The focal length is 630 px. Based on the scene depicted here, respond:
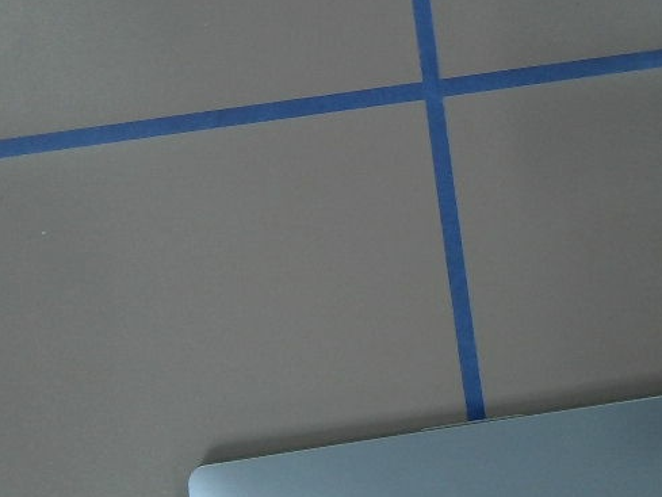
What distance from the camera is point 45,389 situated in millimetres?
343

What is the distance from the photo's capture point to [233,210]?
34.2 cm

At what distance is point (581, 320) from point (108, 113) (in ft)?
0.914

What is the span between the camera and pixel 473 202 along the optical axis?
1.111ft

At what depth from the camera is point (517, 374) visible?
1.100 feet

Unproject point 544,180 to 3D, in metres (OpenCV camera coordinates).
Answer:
(0.117, -0.037, 0.338)

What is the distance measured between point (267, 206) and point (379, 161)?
65 millimetres

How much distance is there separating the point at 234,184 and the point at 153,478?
6.36 inches

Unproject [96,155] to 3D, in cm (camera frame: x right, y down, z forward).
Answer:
(-12.5, -5.0, 34.5)

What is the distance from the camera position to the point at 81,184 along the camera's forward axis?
345 mm

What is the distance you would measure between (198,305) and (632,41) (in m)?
0.278

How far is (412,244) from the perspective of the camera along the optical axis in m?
0.339

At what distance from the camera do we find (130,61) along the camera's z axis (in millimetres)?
346

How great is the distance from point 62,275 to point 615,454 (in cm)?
30.8

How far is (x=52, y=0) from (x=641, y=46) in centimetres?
32.3

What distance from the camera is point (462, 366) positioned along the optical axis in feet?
1.104

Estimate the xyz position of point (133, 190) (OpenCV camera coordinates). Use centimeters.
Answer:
(-10.6, -3.1, 34.4)

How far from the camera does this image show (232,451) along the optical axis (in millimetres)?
339
